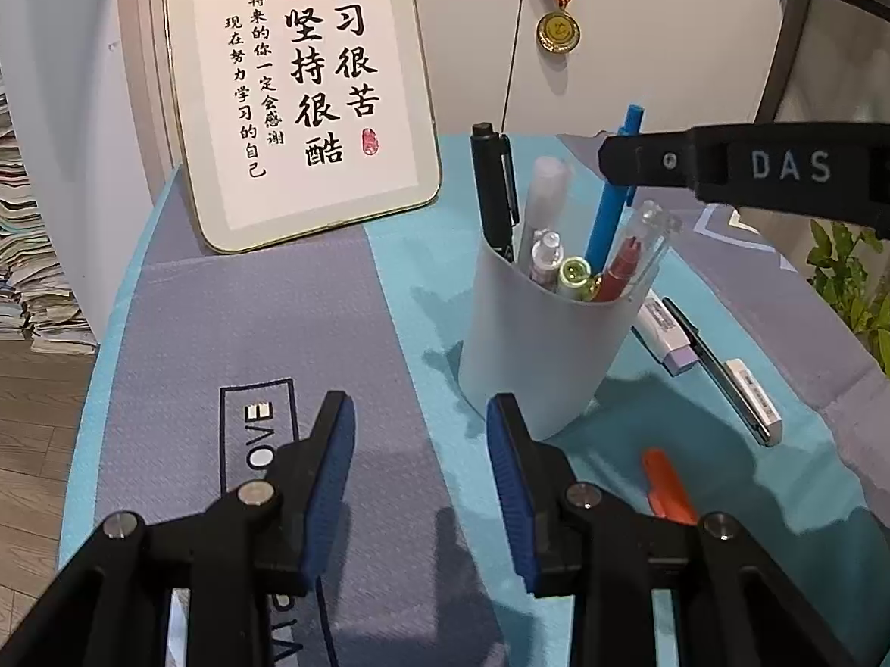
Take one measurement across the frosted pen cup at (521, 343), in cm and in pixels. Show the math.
Real size ≈ 6.3 cm
Endpoints: (469, 330), (609, 366)
Size in the image = √((609 - 469)² + (366 - 330)²) = 145 px
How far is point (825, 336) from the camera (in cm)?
28.5
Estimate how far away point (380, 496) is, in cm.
18.7
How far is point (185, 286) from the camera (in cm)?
27.5
